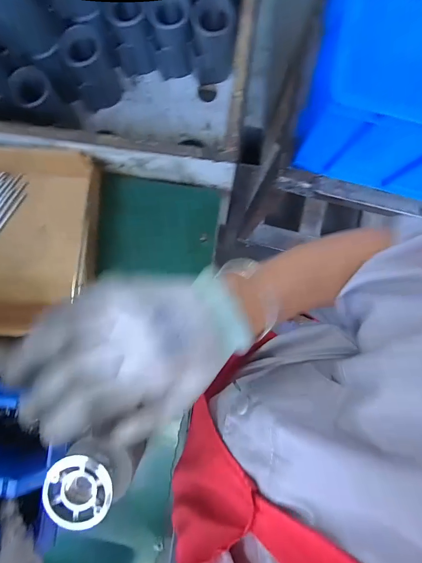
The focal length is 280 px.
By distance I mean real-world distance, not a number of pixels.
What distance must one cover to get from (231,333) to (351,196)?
39.7cm

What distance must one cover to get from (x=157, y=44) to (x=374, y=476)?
77.2cm

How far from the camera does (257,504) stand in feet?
0.61

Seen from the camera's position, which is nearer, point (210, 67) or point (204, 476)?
point (204, 476)

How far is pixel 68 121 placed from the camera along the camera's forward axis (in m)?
0.60

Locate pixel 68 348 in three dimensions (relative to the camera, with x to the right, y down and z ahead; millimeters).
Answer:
(-80, 37, 159)

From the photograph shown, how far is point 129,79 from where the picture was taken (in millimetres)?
666

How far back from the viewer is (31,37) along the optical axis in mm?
547

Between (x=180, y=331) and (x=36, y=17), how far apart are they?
2.332ft

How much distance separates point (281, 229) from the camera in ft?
3.32

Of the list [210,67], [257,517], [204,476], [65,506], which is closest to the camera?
[257,517]

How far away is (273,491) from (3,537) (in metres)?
0.36

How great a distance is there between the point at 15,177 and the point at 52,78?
0.28 metres

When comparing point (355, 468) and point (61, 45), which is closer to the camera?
point (355, 468)

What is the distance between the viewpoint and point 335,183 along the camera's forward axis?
464mm

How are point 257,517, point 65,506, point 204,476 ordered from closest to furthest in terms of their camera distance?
point 257,517 → point 204,476 → point 65,506

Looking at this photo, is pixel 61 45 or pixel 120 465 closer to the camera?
pixel 120 465

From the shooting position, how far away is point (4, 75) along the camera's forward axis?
0.55 meters

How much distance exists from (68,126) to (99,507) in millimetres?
678

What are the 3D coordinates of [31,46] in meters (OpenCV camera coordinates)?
(-0.351, -0.460, 0.557)

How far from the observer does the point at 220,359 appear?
0.630 ft

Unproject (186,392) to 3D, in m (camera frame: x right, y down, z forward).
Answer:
(-0.015, 0.070, 0.180)

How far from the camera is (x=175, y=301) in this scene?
0.595 ft
